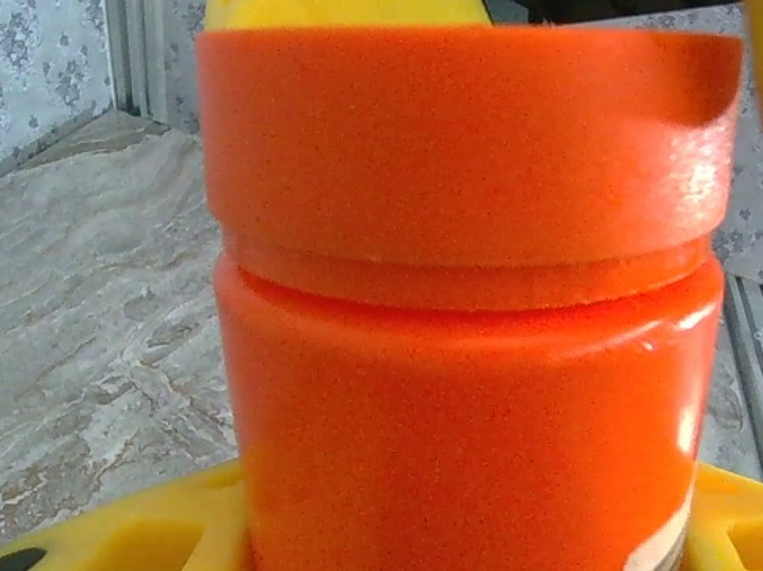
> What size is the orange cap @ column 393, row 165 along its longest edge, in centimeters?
Around 4.2 cm long.
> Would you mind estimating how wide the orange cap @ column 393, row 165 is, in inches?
I'd say 0.7 in.
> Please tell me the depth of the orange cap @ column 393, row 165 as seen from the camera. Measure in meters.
That's 0.040 m.
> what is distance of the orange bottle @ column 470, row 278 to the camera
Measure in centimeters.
Somewhere near 4.3 cm.
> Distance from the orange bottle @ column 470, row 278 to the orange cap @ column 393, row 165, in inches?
~0.4 in
